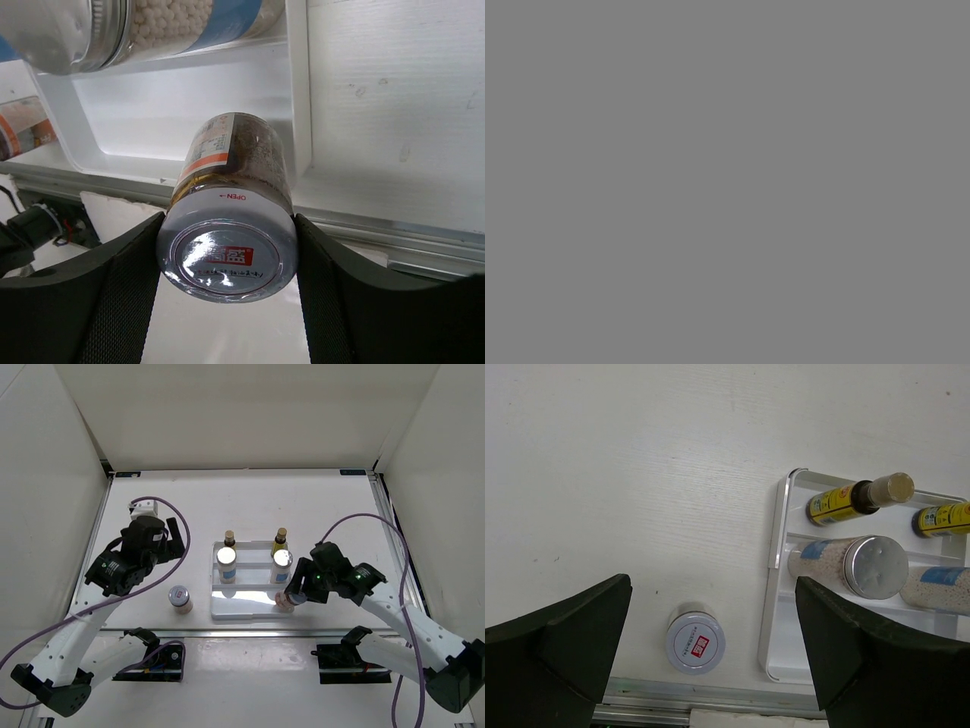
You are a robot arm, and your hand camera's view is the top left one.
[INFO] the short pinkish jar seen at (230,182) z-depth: 0.12 meters
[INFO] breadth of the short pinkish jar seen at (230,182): 0.05 meters
